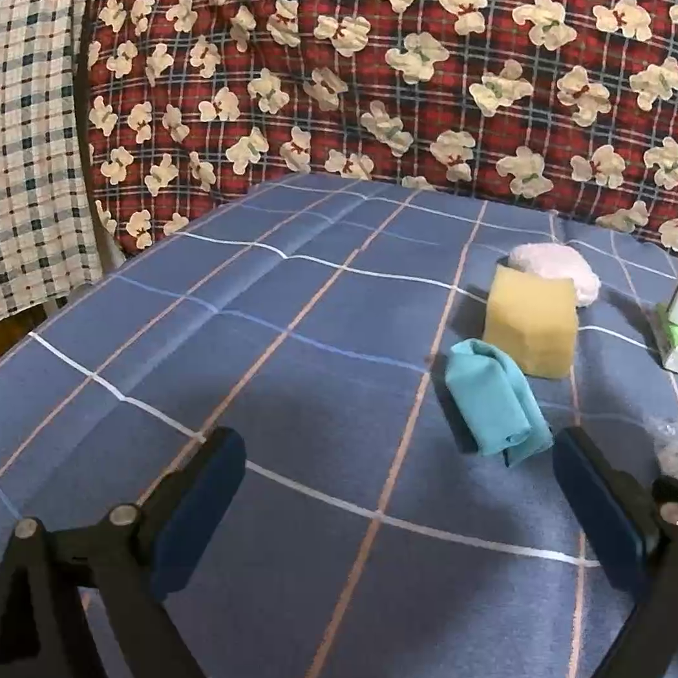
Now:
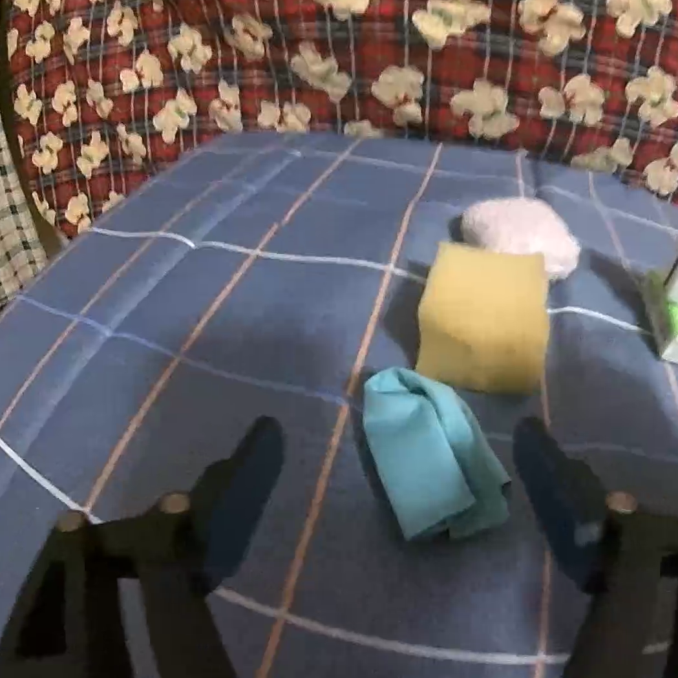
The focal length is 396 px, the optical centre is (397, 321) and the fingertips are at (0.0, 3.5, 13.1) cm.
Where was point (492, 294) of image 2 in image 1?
[539, 299]
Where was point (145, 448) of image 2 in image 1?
[260, 391]
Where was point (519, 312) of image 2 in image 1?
[559, 314]
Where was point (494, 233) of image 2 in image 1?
[535, 267]
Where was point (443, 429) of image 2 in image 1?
[508, 380]
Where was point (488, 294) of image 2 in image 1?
[536, 299]
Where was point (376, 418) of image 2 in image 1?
[457, 374]
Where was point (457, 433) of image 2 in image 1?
[518, 382]
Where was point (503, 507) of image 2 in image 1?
[549, 437]
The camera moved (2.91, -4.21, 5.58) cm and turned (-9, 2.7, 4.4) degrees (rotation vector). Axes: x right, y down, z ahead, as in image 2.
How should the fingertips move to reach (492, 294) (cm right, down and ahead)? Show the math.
In image 1: (539, 299)
Lens distortion: small
Corrected for the turn = (539, 299) rotated by (9, -2.7, -4.4) degrees = (517, 226)
Shift in y = 226 − 294 = -68 px
Pixels from centre = 226 − 321 = -95 px
Depth = (focal length × move down − pixels from centre × move ahead) ÷ shift = (396 × (-4.21) − (-95) × 5.58) ÷ (-68) = (-1667.16 − (-530.1)) ÷ (-68) = -1137.06 ÷ (-68) = 16.7 cm
Right of the camera = (x − centre x) × depth ÷ focal length = (492 − 397) × 16.7 ÷ 396 = 4.0 cm
Down from the camera = (y − centre y) × depth ÷ focal length = (294 − 321) × 16.7 ÷ 396 = -1.1 cm
Offset = (right, down, depth) − fingertips = (4.0, -1.1, 16.7) − (0.0, 3.5, 13.1) = (4.0, -4.6, 3.6) cm
Would closing now pinch that exact spot? no
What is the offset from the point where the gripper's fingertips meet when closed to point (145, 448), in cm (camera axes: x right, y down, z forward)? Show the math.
In image 1: (260, 391)
Lens distortion: too large to triangulate
Estimated depth ≈ 13.7 cm
Right of the camera ≈ -10.7 cm
Down from the camera ≈ 5.4 cm
Offset = (right, down, depth) − fingertips = (-10.7, 5.4, 13.7) − (0.0, 3.5, 13.1) = (-10.7, 1.9, 0.6) cm
Would closing now pinch that exact spot? no
